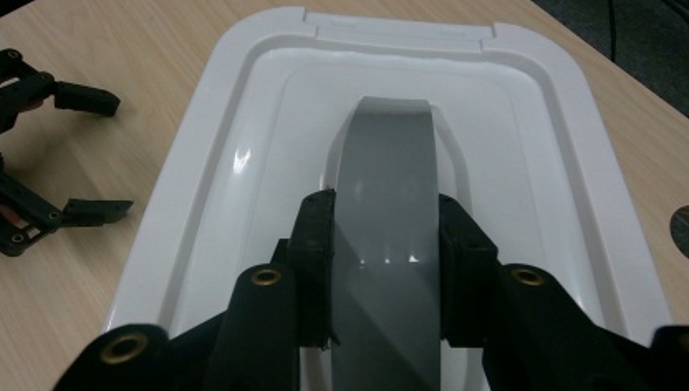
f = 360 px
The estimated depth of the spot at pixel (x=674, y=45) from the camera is 44.7 in.
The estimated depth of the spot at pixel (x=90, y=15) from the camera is 13.5 in.
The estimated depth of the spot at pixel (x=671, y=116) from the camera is 12.3 in.
